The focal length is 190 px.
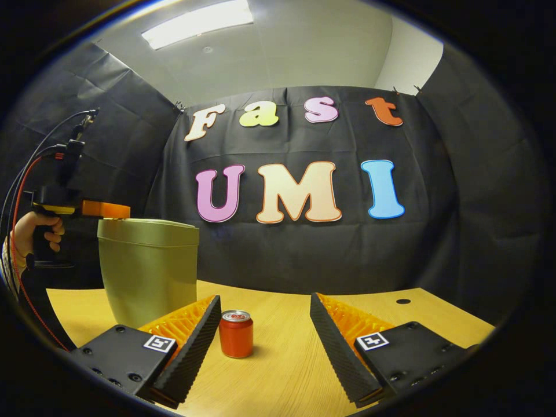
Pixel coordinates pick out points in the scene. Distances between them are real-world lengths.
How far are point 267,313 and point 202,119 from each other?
133.4 cm

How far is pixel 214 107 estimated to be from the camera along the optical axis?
1100 mm

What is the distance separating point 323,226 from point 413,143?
74.9 centimetres

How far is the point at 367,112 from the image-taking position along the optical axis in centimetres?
85.2

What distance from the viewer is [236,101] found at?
3.554 ft

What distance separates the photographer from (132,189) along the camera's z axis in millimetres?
815

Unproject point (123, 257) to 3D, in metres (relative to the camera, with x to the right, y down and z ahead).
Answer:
(-0.283, 0.099, 0.236)

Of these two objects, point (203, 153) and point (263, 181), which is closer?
point (263, 181)

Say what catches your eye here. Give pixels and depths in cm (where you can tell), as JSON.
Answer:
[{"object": "red pop can", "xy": [236, 341], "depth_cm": 24.5}, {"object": "wooden tabletop", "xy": [289, 370]}, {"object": "green garbage bin", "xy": [149, 269], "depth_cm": 25.3}]

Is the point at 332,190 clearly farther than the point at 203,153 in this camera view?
No

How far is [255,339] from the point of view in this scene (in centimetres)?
34.5

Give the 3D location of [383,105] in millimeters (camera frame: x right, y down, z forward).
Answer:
(682, -752, 843)

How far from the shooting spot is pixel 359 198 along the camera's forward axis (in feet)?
2.479

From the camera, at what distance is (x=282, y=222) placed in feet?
2.674

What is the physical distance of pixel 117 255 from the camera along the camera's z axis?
0.759 feet

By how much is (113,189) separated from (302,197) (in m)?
0.980

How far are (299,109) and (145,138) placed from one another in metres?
0.972

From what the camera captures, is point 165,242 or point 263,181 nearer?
point 165,242
